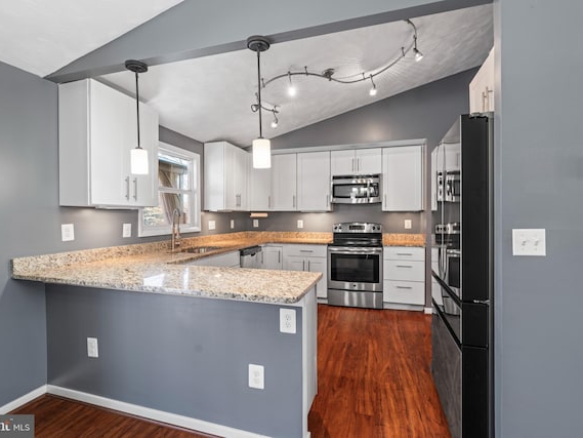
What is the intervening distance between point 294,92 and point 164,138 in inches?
60.6

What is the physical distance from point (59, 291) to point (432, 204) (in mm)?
2809

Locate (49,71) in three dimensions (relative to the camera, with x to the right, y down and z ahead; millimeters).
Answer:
(-1695, -1034, 2134)

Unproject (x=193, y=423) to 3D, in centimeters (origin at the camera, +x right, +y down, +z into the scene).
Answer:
(-60, 125, 186)

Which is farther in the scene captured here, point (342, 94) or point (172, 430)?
point (342, 94)

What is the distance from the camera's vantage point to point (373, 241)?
14.7ft

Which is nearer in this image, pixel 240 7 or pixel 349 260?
pixel 240 7

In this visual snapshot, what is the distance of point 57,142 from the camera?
2.28 meters

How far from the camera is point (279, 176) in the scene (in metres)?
4.89

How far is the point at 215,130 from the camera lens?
385cm

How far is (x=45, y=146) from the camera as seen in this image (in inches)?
86.9

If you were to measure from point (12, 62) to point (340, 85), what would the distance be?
2.88 meters

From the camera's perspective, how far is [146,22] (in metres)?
1.91

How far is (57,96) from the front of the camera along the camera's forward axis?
2.29m

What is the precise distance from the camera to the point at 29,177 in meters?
2.10

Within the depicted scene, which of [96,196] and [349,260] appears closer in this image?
[96,196]

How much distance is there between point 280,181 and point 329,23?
335cm

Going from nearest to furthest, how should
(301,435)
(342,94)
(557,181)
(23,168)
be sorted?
(557,181) < (301,435) < (23,168) < (342,94)

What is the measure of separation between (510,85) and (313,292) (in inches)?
57.9

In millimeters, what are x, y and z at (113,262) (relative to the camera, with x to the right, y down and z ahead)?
(-1485, 359, 2537)

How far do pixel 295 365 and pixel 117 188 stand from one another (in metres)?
1.89

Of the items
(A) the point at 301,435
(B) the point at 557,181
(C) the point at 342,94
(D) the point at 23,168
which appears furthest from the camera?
(C) the point at 342,94

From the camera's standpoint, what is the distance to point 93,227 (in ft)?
8.43
